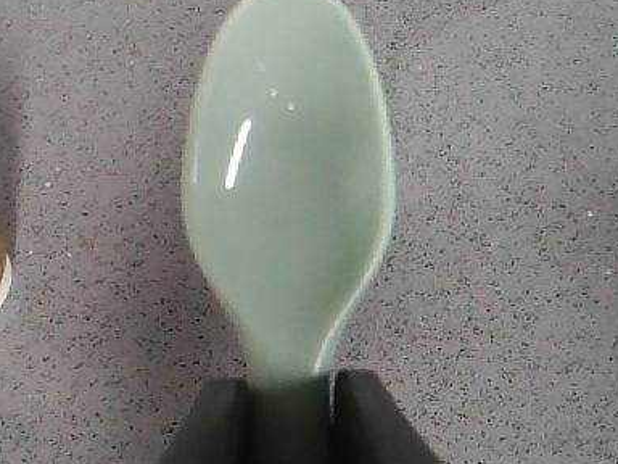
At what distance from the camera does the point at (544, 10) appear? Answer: 19.3 in
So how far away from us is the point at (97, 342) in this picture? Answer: 15.4 in
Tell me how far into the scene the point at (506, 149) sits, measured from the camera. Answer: 17.5 in
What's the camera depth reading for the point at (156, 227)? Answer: 16.6 in
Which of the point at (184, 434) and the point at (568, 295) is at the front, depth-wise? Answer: the point at (184, 434)
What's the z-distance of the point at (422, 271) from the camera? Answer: 16.1 in
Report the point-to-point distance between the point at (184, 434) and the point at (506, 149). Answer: 14.8 in
